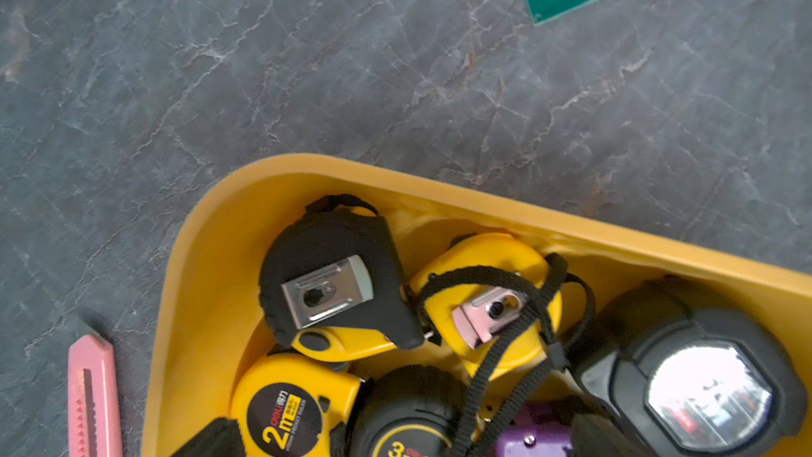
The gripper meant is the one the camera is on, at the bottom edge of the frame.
Prompt: The gripper needs to line up with the black tape measure at (404, 422); what side-to-side move does that take?
Response: Right by 0.3 centimetres

Prompt: How far in the gripper's pointing direction does the black tape measure at (404, 422) lie beyond the fingertips?
Response: 3.4 centimetres

